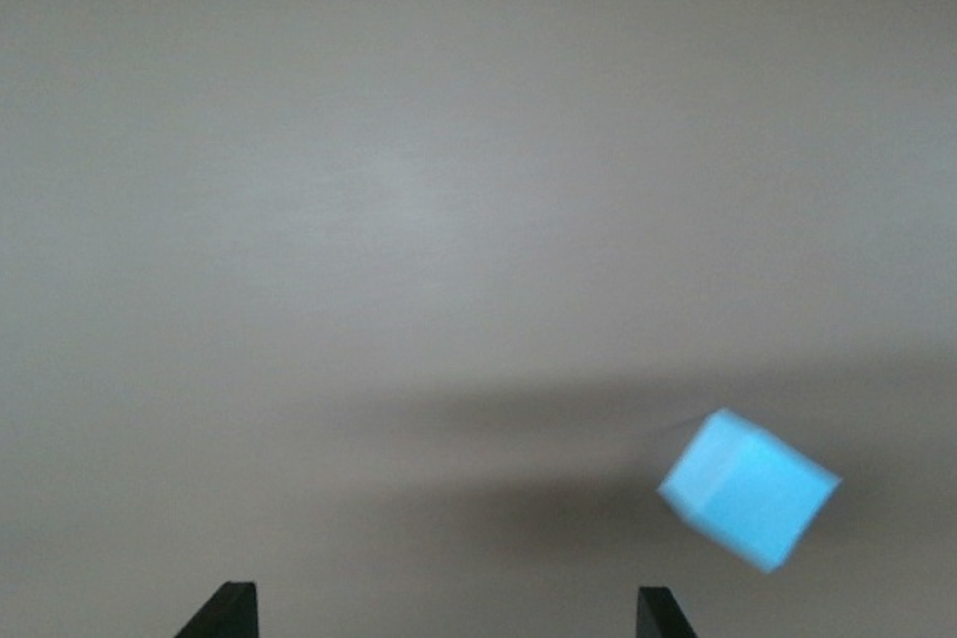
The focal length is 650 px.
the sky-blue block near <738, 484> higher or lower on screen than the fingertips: higher
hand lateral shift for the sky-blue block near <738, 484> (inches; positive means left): -5.0
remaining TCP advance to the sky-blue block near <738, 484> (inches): 5.5
